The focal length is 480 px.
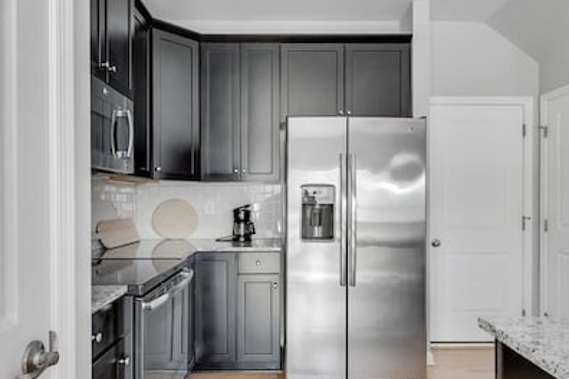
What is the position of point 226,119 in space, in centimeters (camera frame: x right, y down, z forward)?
(-44, -53, 367)

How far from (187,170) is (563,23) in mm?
2827

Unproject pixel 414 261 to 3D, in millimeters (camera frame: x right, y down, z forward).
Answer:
(821, 459, 2981)

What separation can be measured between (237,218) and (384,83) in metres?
1.53

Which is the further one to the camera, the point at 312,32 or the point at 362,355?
the point at 312,32

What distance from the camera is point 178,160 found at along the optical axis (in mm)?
3471

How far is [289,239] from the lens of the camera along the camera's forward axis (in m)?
2.98

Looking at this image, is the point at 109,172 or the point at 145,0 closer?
the point at 109,172

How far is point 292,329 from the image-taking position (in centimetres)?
297

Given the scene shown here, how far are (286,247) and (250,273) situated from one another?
0.45 meters

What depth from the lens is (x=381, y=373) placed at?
295 centimetres

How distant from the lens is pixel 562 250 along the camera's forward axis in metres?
3.54

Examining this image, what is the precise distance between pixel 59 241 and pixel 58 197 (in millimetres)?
95

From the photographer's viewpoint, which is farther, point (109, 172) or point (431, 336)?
point (431, 336)

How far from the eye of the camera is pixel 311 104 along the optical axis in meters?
3.65

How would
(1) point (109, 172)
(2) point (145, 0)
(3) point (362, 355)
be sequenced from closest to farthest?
(1) point (109, 172)
(3) point (362, 355)
(2) point (145, 0)

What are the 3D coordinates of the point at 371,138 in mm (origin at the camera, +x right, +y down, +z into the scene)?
(544, -315, 2988)

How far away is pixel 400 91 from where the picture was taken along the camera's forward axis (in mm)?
3610

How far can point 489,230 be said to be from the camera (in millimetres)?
3904

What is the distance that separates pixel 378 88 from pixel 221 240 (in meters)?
1.66

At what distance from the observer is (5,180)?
851 mm

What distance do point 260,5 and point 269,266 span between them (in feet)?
6.29

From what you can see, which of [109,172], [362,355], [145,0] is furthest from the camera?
[145,0]
